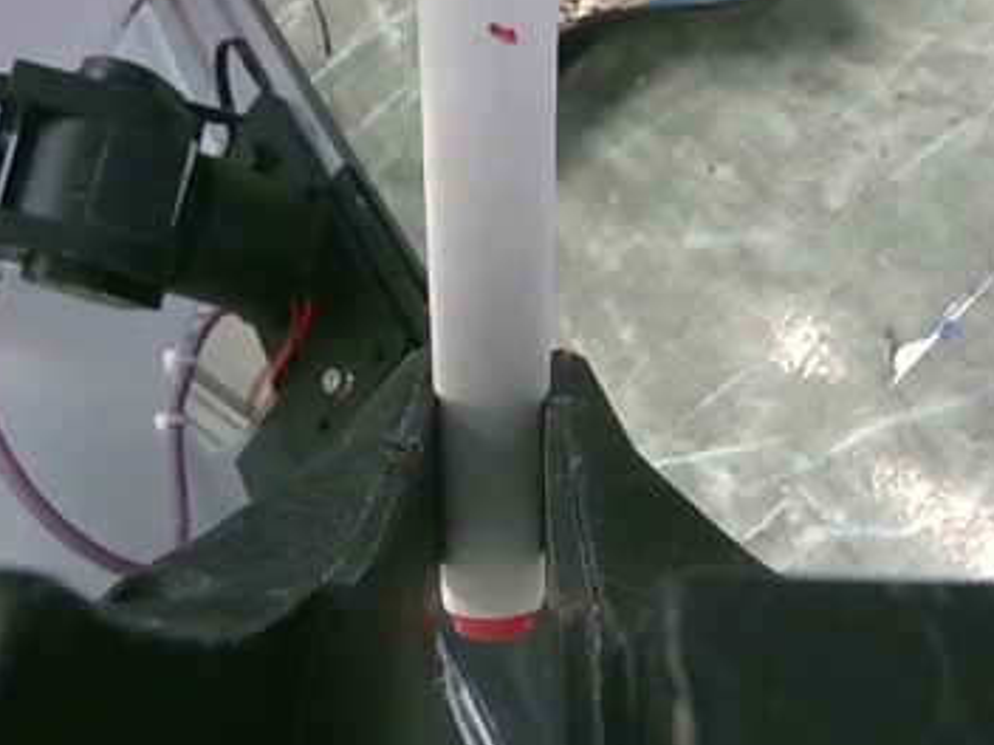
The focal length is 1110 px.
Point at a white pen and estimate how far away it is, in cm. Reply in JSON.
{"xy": [492, 1], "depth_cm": 9.8}
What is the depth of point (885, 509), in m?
0.299
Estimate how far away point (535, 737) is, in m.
0.352
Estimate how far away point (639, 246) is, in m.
0.383
